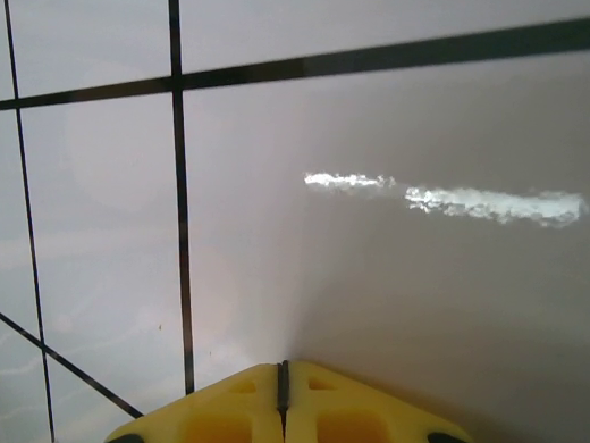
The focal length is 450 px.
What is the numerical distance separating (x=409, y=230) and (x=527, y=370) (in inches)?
1.04

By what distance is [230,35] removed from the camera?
0.09 meters

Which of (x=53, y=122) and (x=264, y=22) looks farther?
(x=53, y=122)

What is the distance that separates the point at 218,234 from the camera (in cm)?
10.3

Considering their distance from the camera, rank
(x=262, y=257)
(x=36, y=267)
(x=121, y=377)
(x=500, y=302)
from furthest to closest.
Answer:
(x=36, y=267)
(x=121, y=377)
(x=262, y=257)
(x=500, y=302)

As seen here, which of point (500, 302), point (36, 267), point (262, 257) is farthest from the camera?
point (36, 267)

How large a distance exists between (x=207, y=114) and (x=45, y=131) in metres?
0.09

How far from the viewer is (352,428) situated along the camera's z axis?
7.2cm

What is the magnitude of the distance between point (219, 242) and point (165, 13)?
2.17 inches

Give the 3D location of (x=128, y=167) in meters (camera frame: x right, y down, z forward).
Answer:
(-0.046, -0.015, 0.123)

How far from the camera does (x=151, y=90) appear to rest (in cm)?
11.1

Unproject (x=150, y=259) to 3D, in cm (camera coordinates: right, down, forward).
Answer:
(-4.0, 1.1, 12.2)

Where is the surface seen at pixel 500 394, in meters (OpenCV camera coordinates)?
(0.031, 0.026, 0.068)

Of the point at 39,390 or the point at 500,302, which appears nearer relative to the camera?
the point at 500,302

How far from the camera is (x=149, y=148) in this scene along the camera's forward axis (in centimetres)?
11.5

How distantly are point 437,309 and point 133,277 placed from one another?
0.296 feet

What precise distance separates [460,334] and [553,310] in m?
0.01

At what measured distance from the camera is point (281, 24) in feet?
0.27

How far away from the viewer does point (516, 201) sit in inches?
2.48

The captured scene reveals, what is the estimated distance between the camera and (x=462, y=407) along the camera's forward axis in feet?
0.24

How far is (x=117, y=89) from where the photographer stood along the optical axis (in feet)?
0.40

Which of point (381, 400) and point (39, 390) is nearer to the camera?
point (381, 400)
